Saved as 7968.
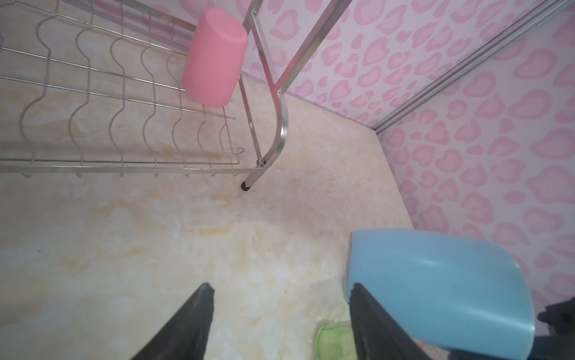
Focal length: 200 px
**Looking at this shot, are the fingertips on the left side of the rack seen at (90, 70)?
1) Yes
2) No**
2

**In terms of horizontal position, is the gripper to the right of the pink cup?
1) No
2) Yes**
2

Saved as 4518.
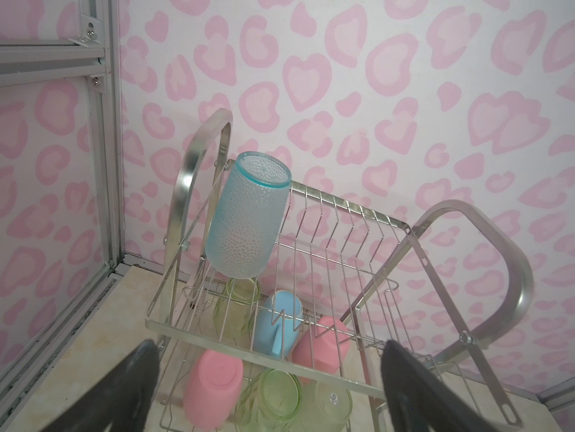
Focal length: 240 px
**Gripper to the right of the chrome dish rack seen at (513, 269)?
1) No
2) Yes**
1

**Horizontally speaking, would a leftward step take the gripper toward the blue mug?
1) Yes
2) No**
2

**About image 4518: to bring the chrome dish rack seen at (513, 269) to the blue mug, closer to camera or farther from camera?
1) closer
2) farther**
2

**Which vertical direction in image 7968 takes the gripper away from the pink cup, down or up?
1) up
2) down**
2

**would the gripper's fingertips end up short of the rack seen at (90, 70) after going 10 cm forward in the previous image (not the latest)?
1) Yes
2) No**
1

